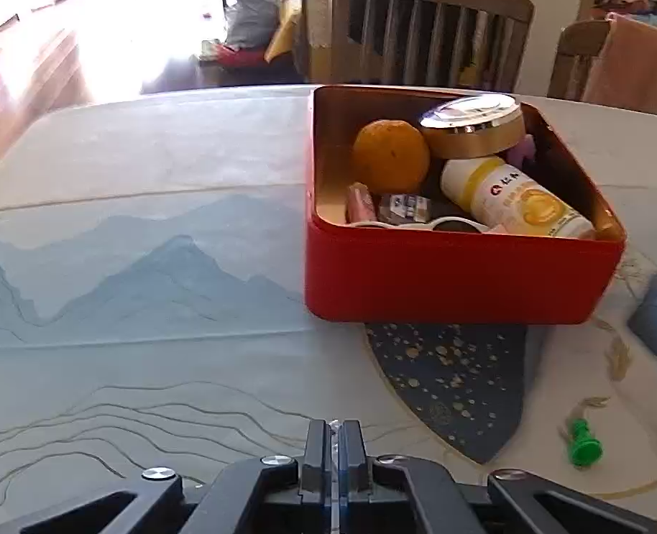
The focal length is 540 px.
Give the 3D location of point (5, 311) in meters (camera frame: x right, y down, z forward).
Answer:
(-0.196, 0.024, 0.283)

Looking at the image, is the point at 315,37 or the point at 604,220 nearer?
the point at 604,220

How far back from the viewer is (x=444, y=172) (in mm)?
353

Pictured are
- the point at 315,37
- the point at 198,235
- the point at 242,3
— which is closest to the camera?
the point at 198,235

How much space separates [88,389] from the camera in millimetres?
249

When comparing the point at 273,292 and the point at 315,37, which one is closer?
the point at 273,292

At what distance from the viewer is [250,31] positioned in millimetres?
2238

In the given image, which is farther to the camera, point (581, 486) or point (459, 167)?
point (459, 167)

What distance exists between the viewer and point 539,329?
0.984 ft

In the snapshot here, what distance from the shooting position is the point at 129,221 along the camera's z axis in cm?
35.3

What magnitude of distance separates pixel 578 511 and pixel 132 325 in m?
0.257

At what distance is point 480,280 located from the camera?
0.276m

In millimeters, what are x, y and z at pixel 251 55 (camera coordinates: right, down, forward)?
(-348, -969, 2313)

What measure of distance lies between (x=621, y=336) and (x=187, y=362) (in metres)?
0.257

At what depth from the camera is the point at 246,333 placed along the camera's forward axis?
28.4 cm

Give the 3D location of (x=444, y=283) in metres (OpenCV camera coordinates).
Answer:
(0.061, 0.008, 0.278)

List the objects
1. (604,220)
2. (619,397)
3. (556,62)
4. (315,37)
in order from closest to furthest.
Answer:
(619,397)
(604,220)
(556,62)
(315,37)

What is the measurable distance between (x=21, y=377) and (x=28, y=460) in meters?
0.053

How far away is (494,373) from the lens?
0.898 feet

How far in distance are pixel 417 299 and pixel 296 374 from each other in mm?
76

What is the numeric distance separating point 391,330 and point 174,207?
7.00 inches

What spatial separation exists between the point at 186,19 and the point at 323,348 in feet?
10.233

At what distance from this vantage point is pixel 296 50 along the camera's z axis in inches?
74.41
